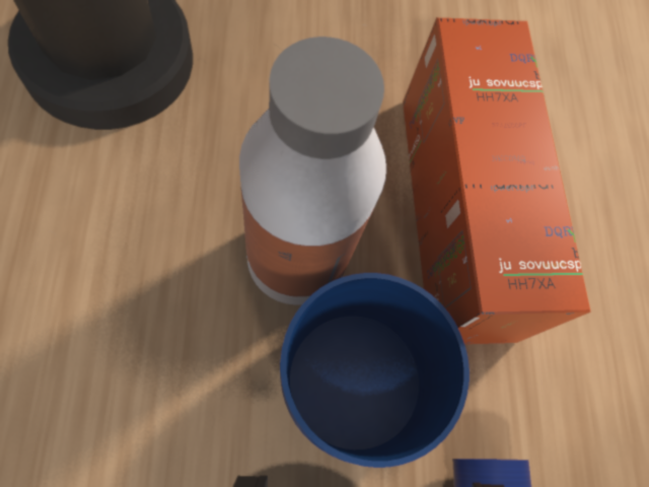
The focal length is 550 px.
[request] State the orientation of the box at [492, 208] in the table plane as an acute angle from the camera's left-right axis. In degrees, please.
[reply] 87
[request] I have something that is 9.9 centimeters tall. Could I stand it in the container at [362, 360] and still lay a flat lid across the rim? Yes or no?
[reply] no
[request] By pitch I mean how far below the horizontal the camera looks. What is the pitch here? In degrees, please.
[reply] 69
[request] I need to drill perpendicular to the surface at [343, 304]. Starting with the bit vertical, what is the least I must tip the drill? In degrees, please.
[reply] 84
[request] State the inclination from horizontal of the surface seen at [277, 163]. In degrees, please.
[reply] 68
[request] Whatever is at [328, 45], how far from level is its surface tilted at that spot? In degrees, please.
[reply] 0
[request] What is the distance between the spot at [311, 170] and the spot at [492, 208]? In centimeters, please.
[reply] 9.3
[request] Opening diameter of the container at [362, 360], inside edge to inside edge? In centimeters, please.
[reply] 6.6
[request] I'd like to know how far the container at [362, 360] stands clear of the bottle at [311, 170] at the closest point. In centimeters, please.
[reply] 0.6
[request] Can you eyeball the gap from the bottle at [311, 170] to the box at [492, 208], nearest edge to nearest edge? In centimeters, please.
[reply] 3.8
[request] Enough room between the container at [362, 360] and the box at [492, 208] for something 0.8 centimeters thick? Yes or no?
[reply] no
